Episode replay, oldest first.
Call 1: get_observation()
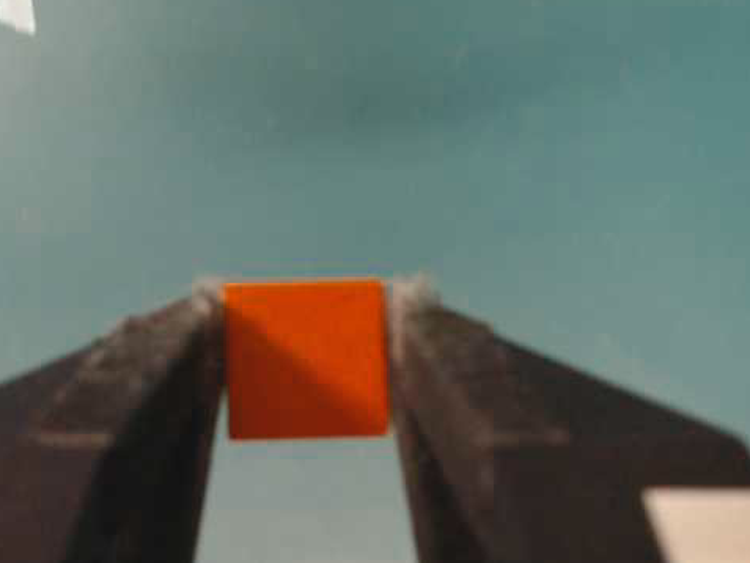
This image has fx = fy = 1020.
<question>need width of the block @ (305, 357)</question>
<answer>24 mm.</answer>
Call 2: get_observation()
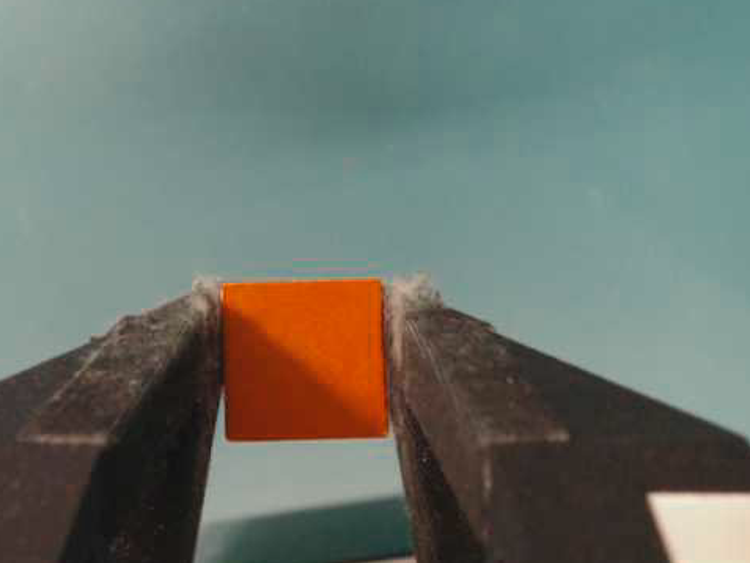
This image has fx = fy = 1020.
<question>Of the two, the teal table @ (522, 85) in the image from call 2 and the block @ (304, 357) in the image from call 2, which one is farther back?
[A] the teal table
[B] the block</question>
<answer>[A] the teal table</answer>
